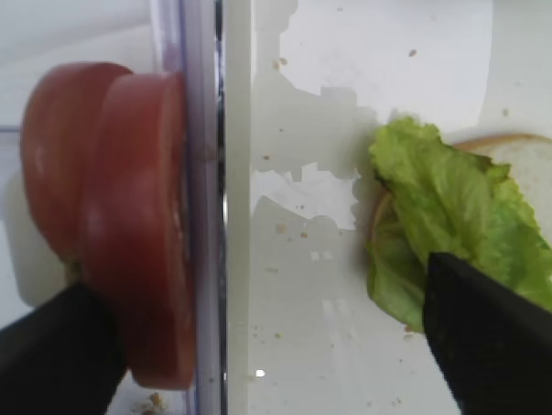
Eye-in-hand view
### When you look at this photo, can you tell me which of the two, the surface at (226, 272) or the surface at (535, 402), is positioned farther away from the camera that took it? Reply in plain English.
The surface at (226, 272).

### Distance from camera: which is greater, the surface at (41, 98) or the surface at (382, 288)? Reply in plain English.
I'd go with the surface at (382, 288).

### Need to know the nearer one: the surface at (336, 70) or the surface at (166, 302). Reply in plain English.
The surface at (166, 302) is nearer the lens.

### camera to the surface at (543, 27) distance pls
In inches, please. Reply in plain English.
I'd say 6.1 inches.

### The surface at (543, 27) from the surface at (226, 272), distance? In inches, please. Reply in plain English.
roughly 5.8 inches

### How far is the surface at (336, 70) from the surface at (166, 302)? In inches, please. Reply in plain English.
Roughly 3.9 inches.

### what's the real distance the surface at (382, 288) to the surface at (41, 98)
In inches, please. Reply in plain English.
4.9 inches

